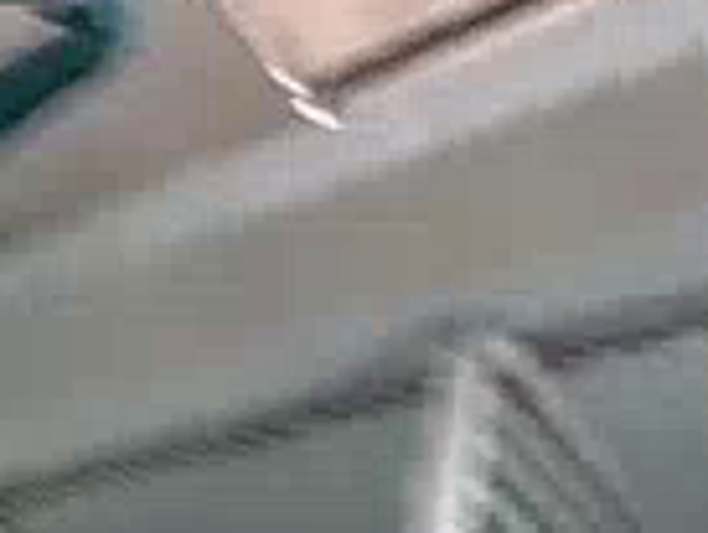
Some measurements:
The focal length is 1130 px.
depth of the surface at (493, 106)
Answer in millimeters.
~308 mm
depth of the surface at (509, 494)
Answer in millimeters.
~373 mm
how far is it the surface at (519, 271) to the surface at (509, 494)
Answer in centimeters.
~8.0 cm
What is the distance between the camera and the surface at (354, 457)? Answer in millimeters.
~439 mm
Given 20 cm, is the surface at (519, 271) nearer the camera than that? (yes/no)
no
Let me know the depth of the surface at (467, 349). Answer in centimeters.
~34.3 cm
